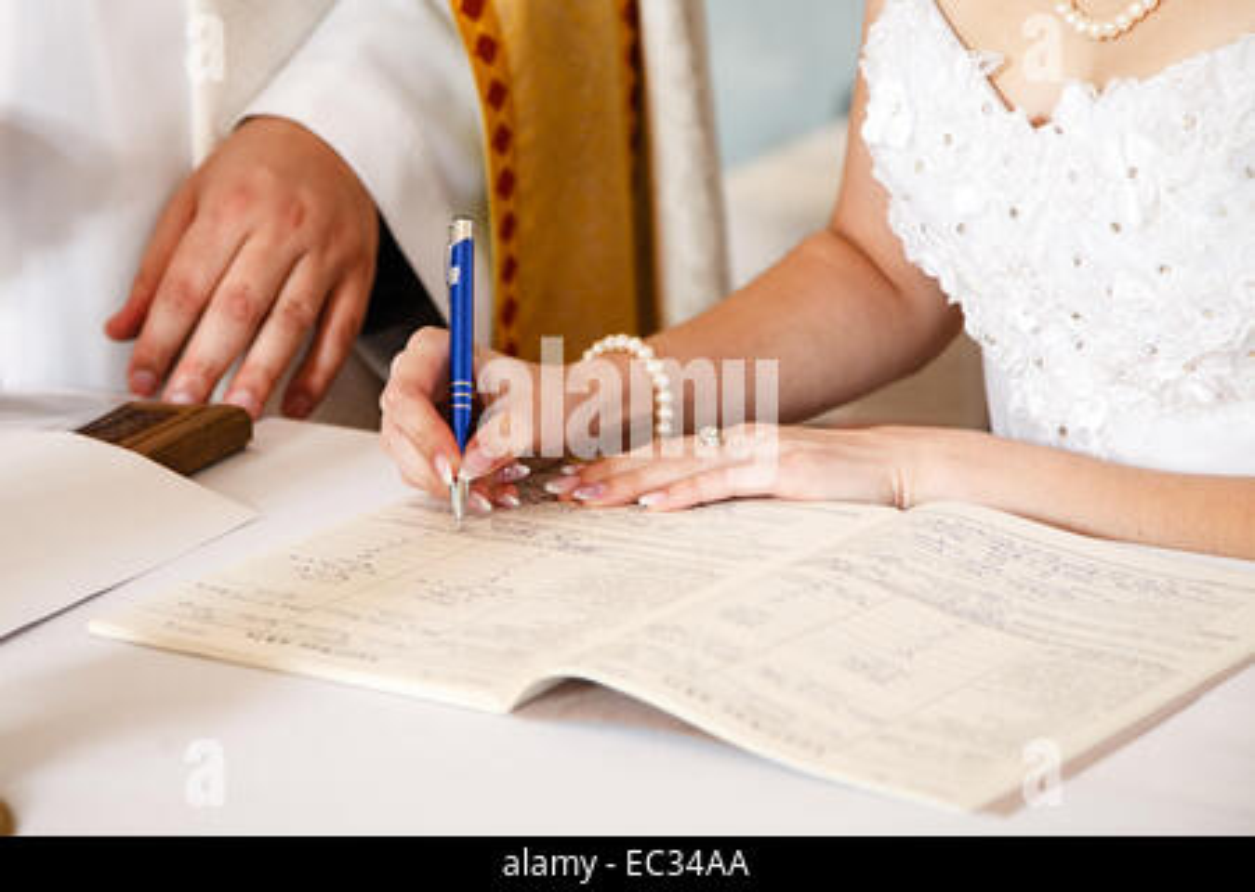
In real life, the blue pen at 461,347 is about 0.129 m long.
A gripper closing on the blue pen at 461,347 needs an opening of about 0.009 m.
Relative to the camera, the pearl bracelet at 653,377 sits at a depth of 1.208 m.
